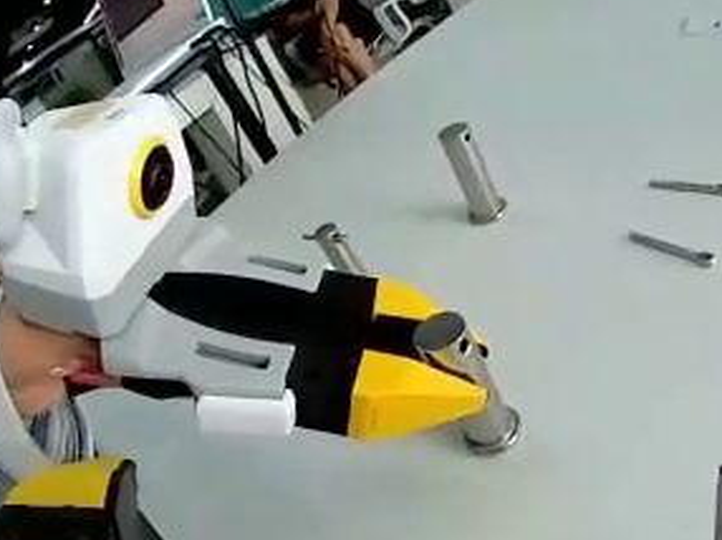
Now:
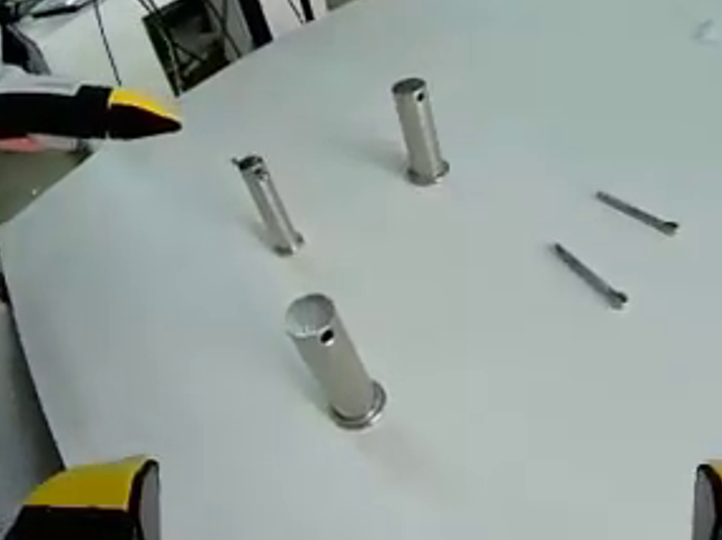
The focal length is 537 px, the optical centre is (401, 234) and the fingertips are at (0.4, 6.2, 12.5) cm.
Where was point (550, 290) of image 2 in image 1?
[640, 272]
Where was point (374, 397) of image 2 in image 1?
[509, 420]
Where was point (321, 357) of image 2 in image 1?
[463, 367]
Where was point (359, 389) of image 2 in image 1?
[494, 414]
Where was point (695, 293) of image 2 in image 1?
out of view
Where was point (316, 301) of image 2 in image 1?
[447, 316]
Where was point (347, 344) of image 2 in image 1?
[481, 365]
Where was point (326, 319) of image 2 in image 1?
[460, 330]
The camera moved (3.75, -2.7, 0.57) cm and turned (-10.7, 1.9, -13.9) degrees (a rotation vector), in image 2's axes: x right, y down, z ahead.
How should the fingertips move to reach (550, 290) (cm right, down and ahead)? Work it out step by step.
In image 1: (640, 272)
Lens distortion: too large to triangulate
Depth ≈ 24.8 cm
Right of the camera ≈ 7.1 cm
Down from the camera ≈ 2.7 cm
Offset = (right, down, depth) - fingertips = (7.1, 2.7, 24.8) - (0.4, 6.2, 12.5) = (6.7, -3.5, 12.3) cm
If I closed now, would that point be between the fingertips? no
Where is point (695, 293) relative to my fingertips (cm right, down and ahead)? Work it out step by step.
In image 1: out of view, so can't triangulate
Depth ≈ 22.5 cm
Right of the camera ≈ 13.8 cm
Down from the camera ≈ 2.8 cm
Offset = (right, down, depth) - fingertips = (13.8, 2.8, 22.5) - (0.4, 6.2, 12.5) = (13.4, -3.4, 10.0) cm
If I closed now, would that point be between the fingertips? no
